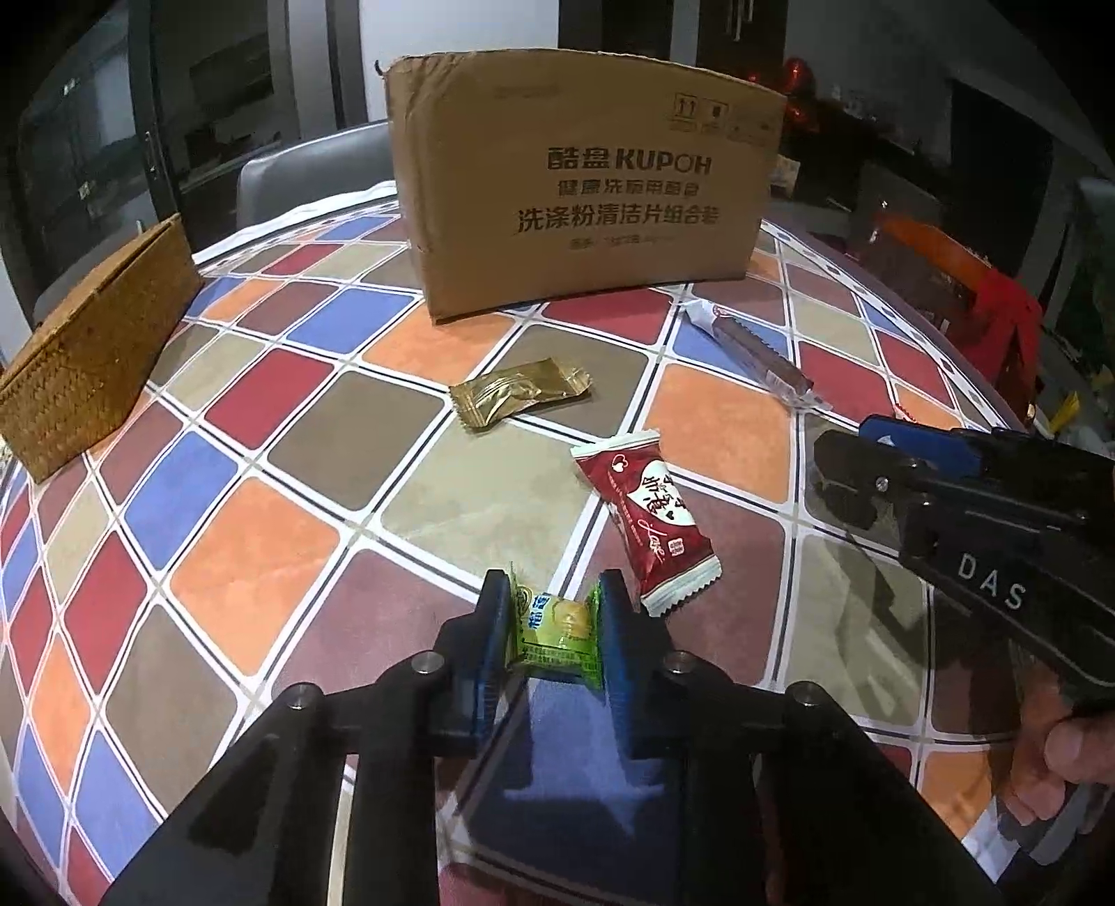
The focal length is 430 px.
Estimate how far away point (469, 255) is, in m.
0.199
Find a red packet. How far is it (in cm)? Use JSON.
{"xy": [671, 558], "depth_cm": 12.5}
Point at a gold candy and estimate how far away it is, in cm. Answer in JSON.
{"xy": [489, 398], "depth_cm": 17.8}
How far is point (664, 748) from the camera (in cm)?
6.4
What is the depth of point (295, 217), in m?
0.431
